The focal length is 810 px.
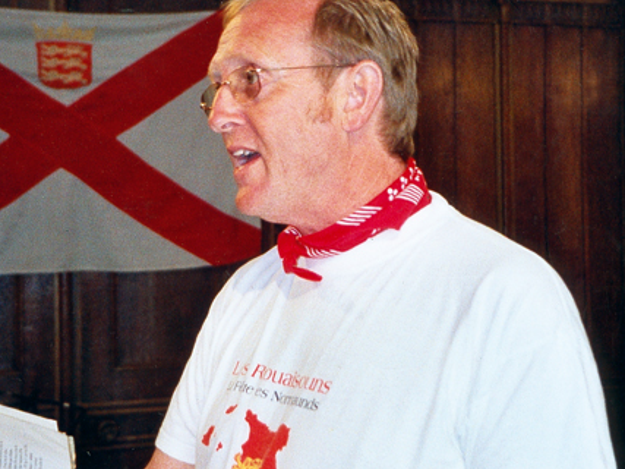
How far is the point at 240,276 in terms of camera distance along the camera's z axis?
1.38 meters

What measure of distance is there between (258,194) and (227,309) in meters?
0.21

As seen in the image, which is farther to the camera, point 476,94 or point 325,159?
point 476,94

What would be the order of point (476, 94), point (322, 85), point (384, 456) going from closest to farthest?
point (384, 456)
point (322, 85)
point (476, 94)

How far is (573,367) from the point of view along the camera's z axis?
0.91 m

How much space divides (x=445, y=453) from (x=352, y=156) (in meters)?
0.49

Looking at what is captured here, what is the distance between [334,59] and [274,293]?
370 mm

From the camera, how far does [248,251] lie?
331 centimetres

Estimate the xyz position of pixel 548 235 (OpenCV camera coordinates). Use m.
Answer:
(1.08, 0.00, 3.82)

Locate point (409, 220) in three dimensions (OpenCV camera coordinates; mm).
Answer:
(136, -19, 1160)

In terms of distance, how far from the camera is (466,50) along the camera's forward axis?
372 centimetres

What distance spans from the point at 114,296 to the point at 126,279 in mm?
88

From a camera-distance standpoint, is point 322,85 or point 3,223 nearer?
point 322,85

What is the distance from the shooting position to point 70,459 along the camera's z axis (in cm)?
99

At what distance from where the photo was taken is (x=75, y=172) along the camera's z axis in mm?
3034

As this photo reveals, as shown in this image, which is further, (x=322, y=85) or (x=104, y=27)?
(x=104, y=27)

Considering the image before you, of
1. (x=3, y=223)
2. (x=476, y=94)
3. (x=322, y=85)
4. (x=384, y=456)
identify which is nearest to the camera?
(x=384, y=456)

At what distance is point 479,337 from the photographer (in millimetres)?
956

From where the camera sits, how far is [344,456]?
1006 millimetres

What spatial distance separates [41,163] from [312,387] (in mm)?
2223

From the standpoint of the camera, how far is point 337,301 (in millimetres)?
1149

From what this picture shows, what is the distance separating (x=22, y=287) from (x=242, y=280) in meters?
2.09

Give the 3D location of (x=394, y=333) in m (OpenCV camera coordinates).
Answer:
(0.10, 0.13, 1.05)
